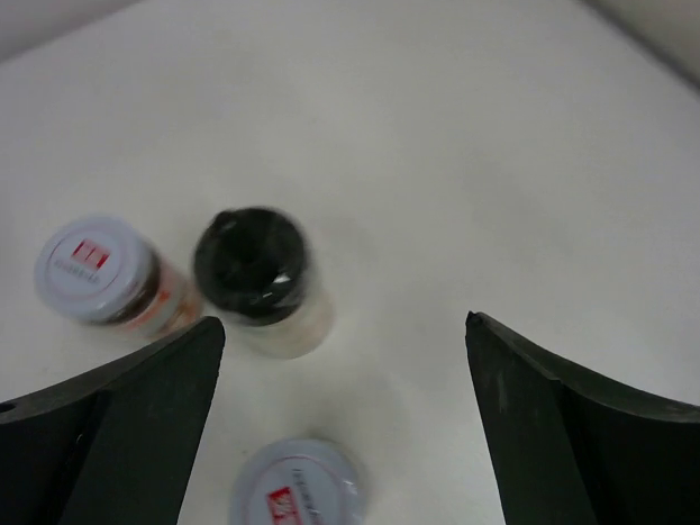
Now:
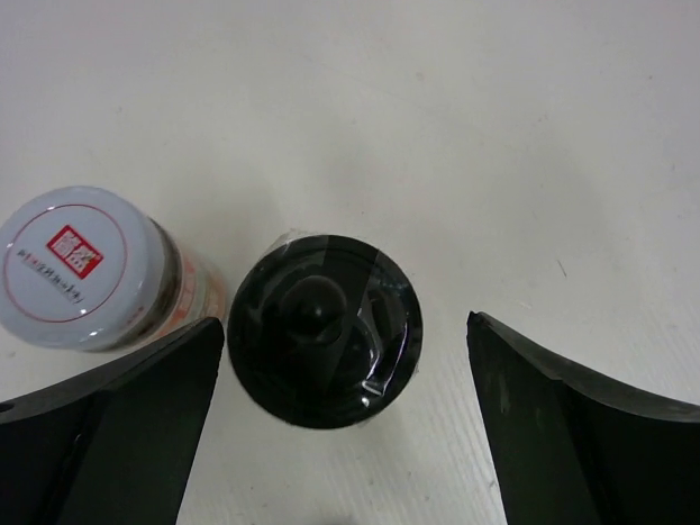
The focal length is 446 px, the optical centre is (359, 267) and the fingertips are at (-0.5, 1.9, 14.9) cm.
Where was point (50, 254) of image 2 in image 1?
[75, 258]
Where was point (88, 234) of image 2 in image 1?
[99, 242]
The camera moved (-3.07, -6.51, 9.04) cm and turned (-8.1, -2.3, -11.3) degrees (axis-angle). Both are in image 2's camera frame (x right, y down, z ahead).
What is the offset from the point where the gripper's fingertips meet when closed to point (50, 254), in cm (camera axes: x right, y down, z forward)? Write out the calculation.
In image 1: (75, 258)
Lens distortion: small
With the camera's turn undone = (75, 258) rotated by (8.1, 2.3, 11.3) degrees = (107, 142)
Parallax in y = 142 - 254 = -112 px
Pixels from centre = 142 - 267 = -125 px
Depth = (focal length * move down - pixels from centre * move ahead) / parallax = (446 * (-6.51) - (-125) * 9.04) / (-112) = (-2903.46 - (-1130)) / (-112) = -1773.46 / (-112) = 15.8 cm
Right of the camera ~ -11.1 cm
Down from the camera ~ -0.5 cm
Offset = (right, down, depth) - fingertips = (-11.1, -0.5, 15.8) - (-0.5, 1.9, 14.9) = (-10.6, -2.4, 0.9) cm
Between the fingers? no
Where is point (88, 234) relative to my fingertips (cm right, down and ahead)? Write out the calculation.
In image 1: (99, 242)
Lens distortion: small
With the camera's turn undone = (99, 242) rotated by (8.1, 2.3, 11.3) degrees = (132, 130)
Parallax in y = 130 - 234 = -104 px
Pixels from centre = 130 - 267 = -137 px
Depth = (focal length * move down - pixels from centre * move ahead) / parallax = (446 * (-6.51) - (-137) * 9.04) / (-104) = (-2903.46 - (-1238.48)) / (-104) = -1664.98 / (-104) = 16.0 cm
Right of the camera ~ -9.9 cm
Down from the camera ~ -1.2 cm
Offset = (right, down, depth) - fingertips = (-9.9, -1.2, 16.0) - (-0.5, 1.9, 14.9) = (-9.4, -3.1, 1.1) cm
Between the fingers? no
